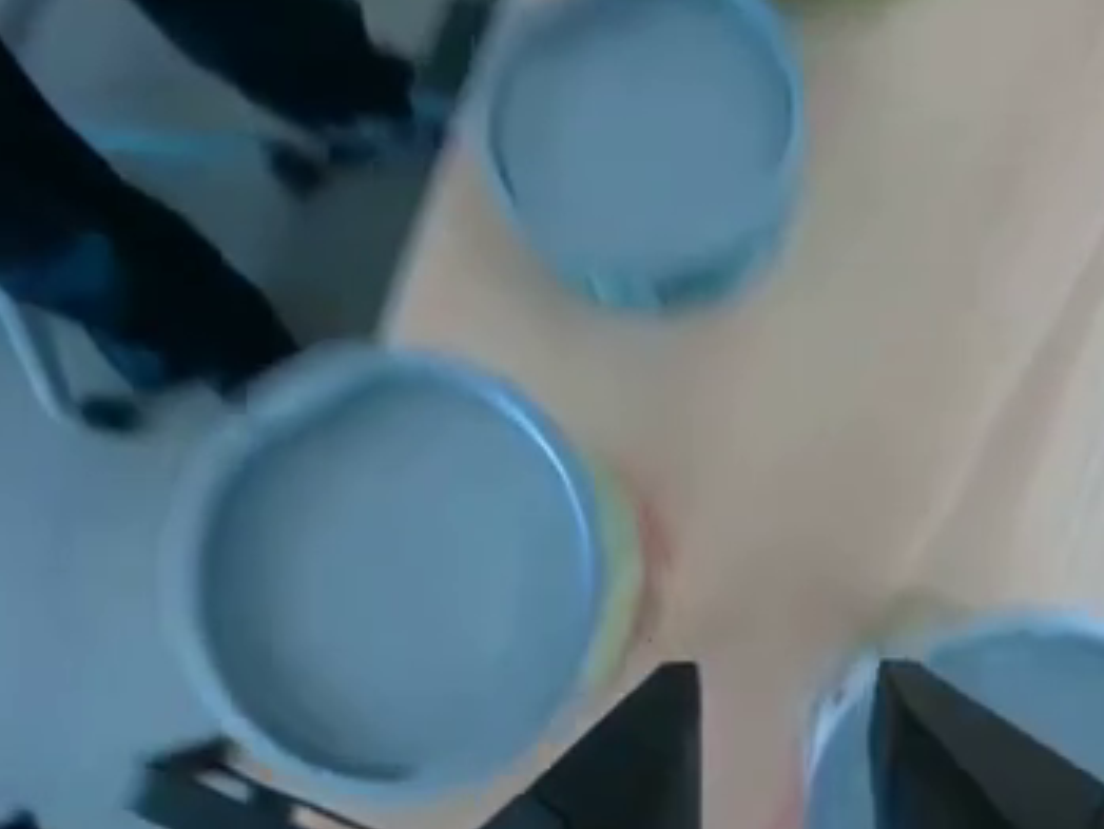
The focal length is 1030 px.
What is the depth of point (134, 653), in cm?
112.8
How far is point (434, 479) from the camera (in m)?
0.152
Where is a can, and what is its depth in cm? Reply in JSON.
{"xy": [406, 574], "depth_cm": 15.2}
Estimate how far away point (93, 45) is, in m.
1.136
